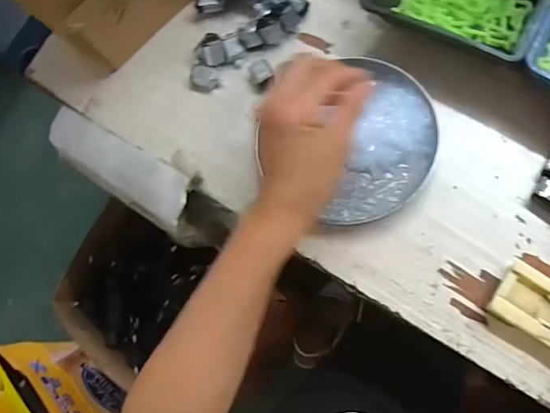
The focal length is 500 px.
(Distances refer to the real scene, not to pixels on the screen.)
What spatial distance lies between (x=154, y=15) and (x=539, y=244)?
430 mm

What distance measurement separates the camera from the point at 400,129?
388 millimetres

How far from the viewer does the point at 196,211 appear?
1.417 ft

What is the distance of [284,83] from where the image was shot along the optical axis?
0.320 metres

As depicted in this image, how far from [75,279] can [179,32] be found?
0.469 metres

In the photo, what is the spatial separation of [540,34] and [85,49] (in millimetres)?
403

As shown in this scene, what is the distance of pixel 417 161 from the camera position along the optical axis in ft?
1.286

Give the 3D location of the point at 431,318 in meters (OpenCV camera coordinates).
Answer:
(0.118, 0.084, 0.356)

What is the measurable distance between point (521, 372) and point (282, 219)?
21.5 centimetres

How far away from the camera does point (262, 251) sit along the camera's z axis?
31.7 cm

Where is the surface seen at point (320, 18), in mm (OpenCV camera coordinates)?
(36, -183, 457)

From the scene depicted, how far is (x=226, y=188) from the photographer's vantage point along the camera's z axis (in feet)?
1.399

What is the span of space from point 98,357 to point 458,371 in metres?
0.559

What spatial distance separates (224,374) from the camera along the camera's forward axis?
0.328m

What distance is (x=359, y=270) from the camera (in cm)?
38.3

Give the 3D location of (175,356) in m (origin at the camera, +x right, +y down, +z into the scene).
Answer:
(-0.067, 0.094, 0.310)

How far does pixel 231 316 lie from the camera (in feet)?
1.048
